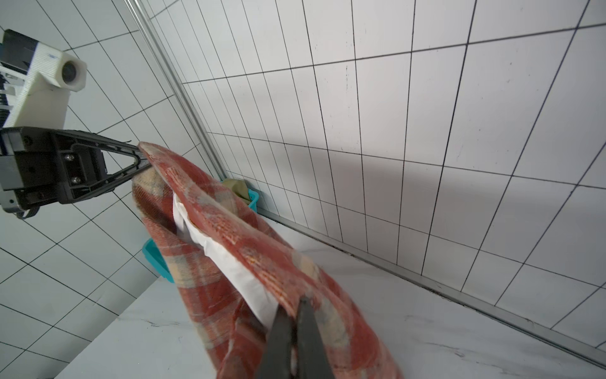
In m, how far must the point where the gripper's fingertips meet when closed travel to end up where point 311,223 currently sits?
0.589

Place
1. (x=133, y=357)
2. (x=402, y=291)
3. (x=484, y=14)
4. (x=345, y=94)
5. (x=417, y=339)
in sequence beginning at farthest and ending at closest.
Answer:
1. (x=133, y=357)
2. (x=402, y=291)
3. (x=417, y=339)
4. (x=345, y=94)
5. (x=484, y=14)

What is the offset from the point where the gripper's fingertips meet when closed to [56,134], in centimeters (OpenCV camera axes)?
(-20.9, -9.6, 8.9)

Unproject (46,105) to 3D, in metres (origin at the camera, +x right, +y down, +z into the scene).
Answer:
(-0.225, -0.071, 0.191)

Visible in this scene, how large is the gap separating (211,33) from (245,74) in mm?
110

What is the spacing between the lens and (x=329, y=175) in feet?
1.666

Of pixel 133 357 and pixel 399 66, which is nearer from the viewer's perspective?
pixel 399 66

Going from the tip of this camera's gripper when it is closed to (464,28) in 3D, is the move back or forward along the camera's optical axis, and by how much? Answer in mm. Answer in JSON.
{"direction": "forward", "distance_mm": 140}

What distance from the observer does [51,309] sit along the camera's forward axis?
0.562 meters

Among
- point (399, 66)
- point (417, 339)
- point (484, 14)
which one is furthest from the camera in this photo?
point (417, 339)

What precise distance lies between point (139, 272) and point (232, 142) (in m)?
0.507

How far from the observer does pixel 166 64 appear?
630 millimetres

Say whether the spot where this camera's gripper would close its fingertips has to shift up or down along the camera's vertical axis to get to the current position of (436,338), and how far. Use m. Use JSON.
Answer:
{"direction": "down", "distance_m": 0.224}

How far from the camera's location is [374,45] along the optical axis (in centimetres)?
29.7

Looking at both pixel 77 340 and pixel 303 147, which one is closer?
pixel 303 147

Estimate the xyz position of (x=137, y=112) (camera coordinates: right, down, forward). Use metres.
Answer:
(-0.462, -0.209, 0.618)

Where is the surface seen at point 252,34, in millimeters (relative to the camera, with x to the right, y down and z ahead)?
(-83, -280, 411)

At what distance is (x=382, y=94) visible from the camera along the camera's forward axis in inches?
13.01

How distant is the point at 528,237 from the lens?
1.052 ft

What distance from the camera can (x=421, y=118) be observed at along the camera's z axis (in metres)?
0.316

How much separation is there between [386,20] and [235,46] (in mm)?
317

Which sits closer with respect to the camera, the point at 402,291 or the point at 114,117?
the point at 402,291

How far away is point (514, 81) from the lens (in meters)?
0.235

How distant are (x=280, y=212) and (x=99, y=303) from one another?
1.979ft

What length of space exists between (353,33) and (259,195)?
1.906 feet

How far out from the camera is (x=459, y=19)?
234mm

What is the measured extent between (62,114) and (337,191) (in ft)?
1.524
